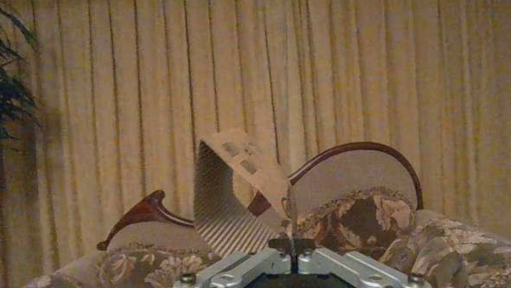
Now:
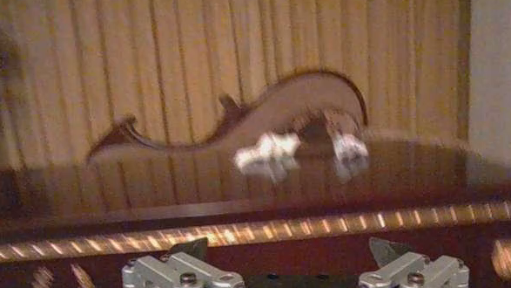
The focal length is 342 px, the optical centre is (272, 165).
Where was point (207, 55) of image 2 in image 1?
[244, 123]
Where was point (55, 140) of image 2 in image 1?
[86, 206]
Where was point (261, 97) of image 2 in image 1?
[300, 169]
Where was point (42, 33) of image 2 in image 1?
[84, 101]
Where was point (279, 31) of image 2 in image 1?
[320, 98]
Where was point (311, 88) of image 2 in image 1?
[356, 164]
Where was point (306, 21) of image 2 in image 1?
[350, 87]
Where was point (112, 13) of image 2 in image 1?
[152, 82]
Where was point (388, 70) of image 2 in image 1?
[442, 138]
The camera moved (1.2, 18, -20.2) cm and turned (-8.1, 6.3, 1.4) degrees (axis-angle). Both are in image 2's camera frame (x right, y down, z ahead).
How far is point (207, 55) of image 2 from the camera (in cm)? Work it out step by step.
In image 1: (244, 123)
Lens distortion: small
Without the rotation = (244, 123) rotated by (8.1, -6.3, -1.4) degrees = (203, 73)
Disparity in y = 73 − 55 = 18 px
Pixels from centre = 73 − 165 = -92 px
Depth = (focal length × move down − pixels from centre × move ahead) / disparity = (342 × 18 − (-92) × (-20.2)) / 18 = (6156 − 1858.4) / 18 = 4297.6 / 18 = 238.8 cm
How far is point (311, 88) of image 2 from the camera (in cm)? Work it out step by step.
In image 1: (356, 164)
Lens distortion: small
Without the rotation = (356, 164) rotated by (8.1, -6.3, -1.4) degrees = (317, 114)
Disparity in y = 114 − 88 = 26 px
Pixels from centre = 114 − 165 = -51 px
Depth = (focal length × move down − pixels from centre × move ahead) / disparity = (342 × 18 − (-51) × (-20.2)) / 26 = (6156 − 1030.2) / 26 = 5125.8 / 26 = 197.1 cm
